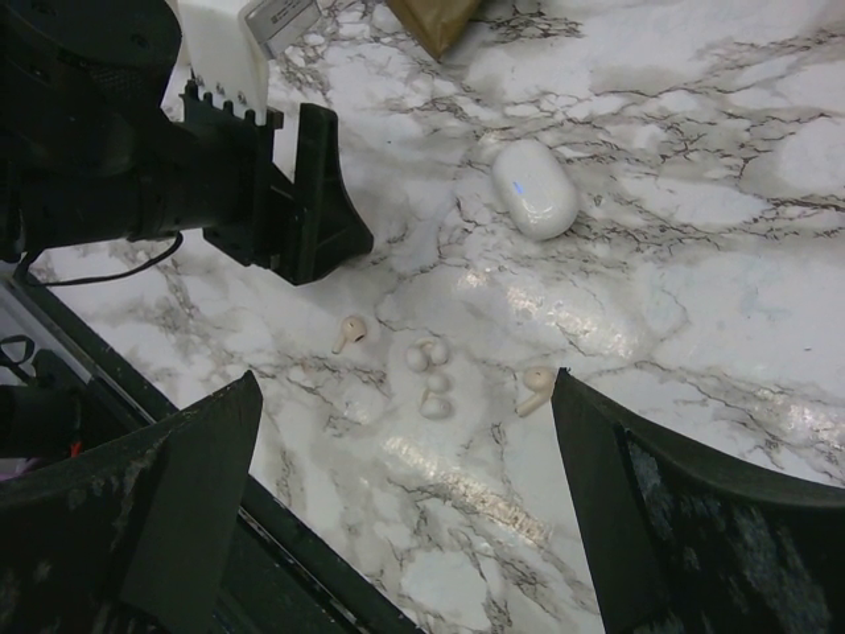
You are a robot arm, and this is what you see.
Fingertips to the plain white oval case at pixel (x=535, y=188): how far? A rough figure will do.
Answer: 20cm
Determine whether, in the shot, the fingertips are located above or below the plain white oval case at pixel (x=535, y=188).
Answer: below
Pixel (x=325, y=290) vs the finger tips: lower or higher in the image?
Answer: higher
